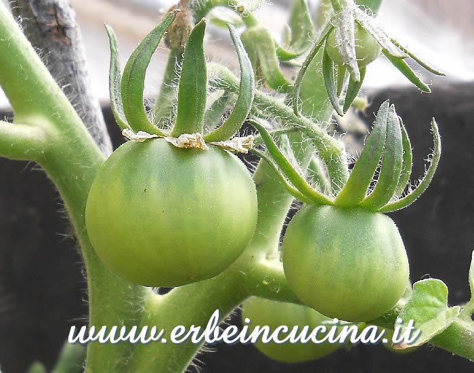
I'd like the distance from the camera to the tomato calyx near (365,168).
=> roughly 4.7 inches
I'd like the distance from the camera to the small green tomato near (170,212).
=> roughly 4.3 inches
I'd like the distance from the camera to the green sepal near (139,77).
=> roughly 4.5 inches
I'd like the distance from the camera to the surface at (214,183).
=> roughly 4.4 inches
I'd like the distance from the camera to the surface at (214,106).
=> roughly 5.3 inches
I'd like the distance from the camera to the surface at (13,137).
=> roughly 5.2 inches
